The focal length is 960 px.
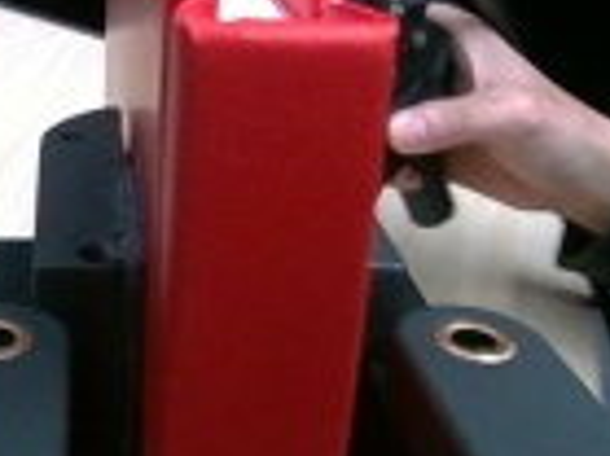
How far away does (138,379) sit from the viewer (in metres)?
0.078

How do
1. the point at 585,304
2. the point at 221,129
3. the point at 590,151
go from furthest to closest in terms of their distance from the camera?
the point at 585,304 → the point at 590,151 → the point at 221,129

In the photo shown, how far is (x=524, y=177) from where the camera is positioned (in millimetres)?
459

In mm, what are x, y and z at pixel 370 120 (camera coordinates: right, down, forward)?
(4, -7, 60)

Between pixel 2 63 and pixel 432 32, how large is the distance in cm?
31.5

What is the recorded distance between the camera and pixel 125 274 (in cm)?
7.8

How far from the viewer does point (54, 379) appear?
0.067 metres

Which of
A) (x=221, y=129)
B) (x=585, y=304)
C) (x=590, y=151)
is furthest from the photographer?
(x=585, y=304)

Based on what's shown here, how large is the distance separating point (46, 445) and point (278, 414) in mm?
16

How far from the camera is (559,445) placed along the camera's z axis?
0.221 feet

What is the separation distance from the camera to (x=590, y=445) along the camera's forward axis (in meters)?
0.068

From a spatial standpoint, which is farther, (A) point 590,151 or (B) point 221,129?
(A) point 590,151

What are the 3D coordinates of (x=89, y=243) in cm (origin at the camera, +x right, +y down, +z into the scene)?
(-1.8, 0.1, 8.1)

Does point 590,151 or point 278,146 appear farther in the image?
point 590,151

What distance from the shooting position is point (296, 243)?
62 millimetres

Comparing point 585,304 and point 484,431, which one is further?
point 585,304

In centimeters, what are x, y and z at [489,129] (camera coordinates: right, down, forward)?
(7.5, -4.2, 42.3)

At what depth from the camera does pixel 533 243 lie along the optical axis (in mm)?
583

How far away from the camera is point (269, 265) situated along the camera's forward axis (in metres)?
0.063

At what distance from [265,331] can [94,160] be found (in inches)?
1.67

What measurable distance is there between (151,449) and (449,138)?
35.5 cm

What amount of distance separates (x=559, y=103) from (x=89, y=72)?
30.4 cm

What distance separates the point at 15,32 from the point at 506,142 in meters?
0.360
